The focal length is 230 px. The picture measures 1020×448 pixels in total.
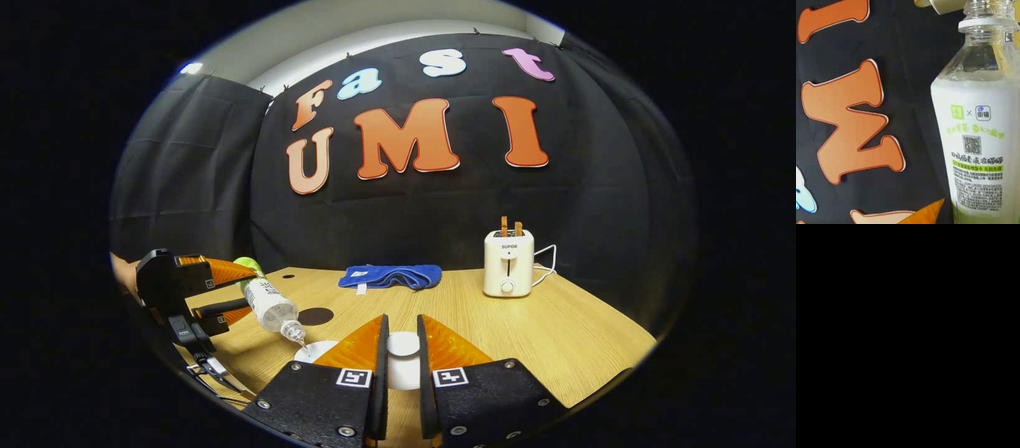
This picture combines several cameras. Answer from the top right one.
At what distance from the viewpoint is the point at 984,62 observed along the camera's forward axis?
0.095 metres

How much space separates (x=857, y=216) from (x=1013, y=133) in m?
0.786

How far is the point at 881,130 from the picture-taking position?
658mm

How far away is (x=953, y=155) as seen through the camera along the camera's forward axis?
0.350 feet

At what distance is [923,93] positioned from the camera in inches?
25.01

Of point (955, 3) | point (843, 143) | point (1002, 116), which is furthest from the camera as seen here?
point (843, 143)

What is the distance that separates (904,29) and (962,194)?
641 millimetres

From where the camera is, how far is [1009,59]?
93 millimetres

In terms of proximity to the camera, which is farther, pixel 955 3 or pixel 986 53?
pixel 955 3

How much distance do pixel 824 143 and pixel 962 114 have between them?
0.716m

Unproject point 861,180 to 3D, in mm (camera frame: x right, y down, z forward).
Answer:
(-160, 240, 698)

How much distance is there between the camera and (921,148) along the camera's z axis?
631 millimetres

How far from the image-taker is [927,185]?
2.075ft

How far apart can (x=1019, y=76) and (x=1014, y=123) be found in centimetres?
2.3

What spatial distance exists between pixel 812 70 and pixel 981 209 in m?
0.769

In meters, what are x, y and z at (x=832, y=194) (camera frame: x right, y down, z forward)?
(-0.291, 0.323, 0.749)

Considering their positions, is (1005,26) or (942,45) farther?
(942,45)

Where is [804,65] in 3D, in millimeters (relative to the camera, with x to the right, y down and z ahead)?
(-384, -174, 751)

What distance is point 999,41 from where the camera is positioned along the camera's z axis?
0.099 meters

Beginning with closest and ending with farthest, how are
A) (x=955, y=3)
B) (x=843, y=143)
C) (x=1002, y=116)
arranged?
(x=1002, y=116) < (x=955, y=3) < (x=843, y=143)

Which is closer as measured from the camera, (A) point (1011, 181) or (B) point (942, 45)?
(A) point (1011, 181)

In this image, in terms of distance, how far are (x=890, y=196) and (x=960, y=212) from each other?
0.604 m

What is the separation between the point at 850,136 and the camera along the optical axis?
0.686 metres
